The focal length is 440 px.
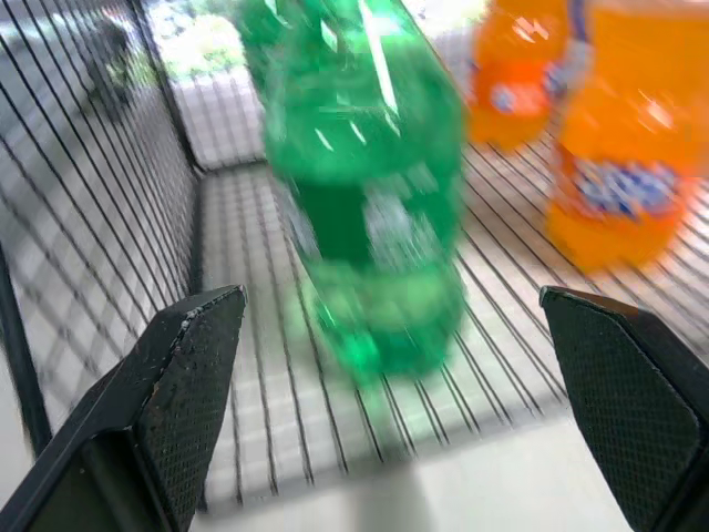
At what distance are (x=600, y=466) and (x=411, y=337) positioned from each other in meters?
0.09

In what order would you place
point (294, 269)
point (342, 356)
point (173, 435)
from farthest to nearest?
point (294, 269) → point (342, 356) → point (173, 435)

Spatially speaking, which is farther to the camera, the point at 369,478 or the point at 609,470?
the point at 369,478

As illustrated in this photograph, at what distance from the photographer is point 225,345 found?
0.09 metres

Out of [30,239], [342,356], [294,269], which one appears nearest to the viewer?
[30,239]

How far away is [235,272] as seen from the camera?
0.24 meters

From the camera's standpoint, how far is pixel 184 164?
1.077 feet

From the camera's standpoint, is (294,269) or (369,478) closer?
(369,478)

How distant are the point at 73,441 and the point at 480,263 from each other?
0.669 feet

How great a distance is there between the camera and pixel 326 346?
19.9 centimetres

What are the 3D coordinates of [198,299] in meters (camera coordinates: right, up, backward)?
(-0.031, -0.006, -0.086)

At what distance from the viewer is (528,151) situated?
309mm

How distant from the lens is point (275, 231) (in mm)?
273

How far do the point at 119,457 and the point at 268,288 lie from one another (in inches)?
6.93

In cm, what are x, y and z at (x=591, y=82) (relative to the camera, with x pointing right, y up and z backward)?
(9.3, 7.3, -17.0)

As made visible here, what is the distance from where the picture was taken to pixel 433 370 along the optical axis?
17.9 cm

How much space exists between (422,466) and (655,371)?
0.348 ft

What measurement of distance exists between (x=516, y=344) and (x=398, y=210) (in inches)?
4.05

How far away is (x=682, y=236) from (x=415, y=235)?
0.18 meters

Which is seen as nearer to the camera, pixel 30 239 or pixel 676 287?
pixel 30 239

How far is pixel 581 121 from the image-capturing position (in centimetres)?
17.6

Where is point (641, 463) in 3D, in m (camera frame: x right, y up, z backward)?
(0.045, -0.031, -0.067)

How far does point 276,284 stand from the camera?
235 mm
